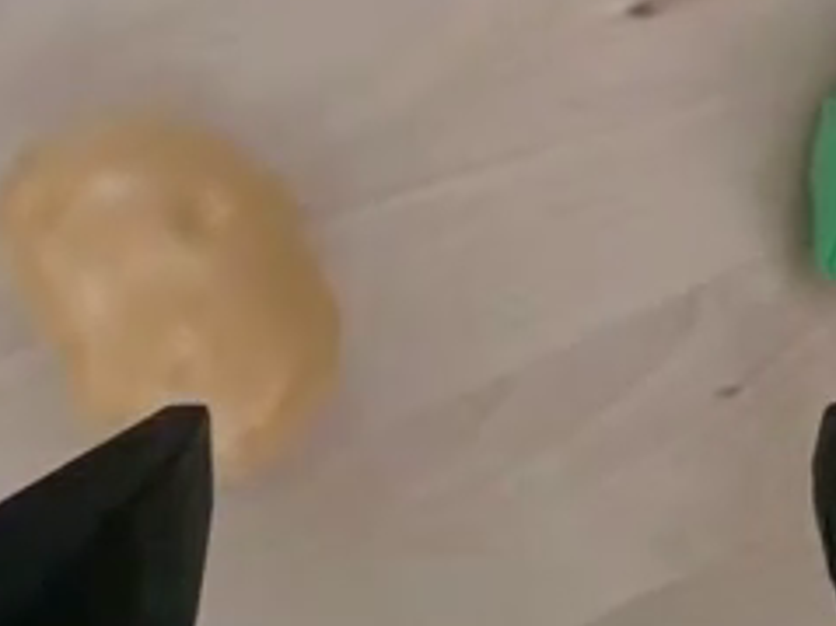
(1) What's the overall length of the tan lumpy toy potato at 152,232?
Solution: approx. 5.2 centimetres
(2) Before the grasp: does the tan lumpy toy potato at 152,232 fit within a 9 centimetres grip aperture?
Solution: yes
